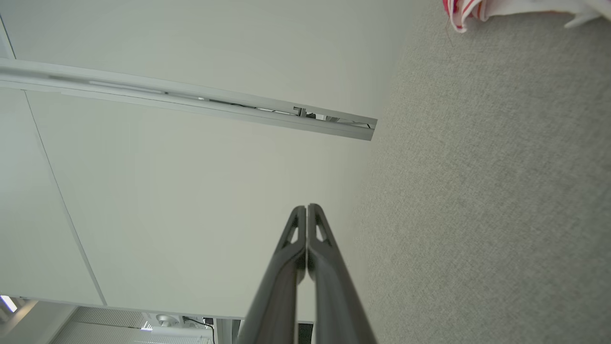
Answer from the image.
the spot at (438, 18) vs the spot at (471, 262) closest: the spot at (471, 262)
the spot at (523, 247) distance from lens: 5 inches
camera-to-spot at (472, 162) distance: 7 inches
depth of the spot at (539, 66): 5 inches
